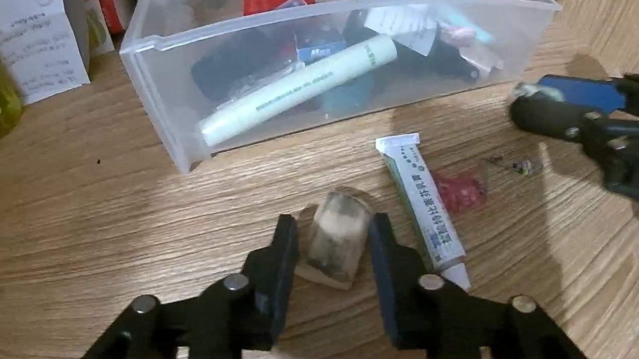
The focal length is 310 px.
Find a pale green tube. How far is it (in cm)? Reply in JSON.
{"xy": [300, 84], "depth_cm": 14.2}
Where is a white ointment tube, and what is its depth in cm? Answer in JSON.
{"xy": [423, 208], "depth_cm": 13.1}
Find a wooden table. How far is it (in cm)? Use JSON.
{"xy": [83, 223], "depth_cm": 12.4}
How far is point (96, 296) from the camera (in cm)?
10.2
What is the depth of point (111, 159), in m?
0.152
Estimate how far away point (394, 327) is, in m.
0.067
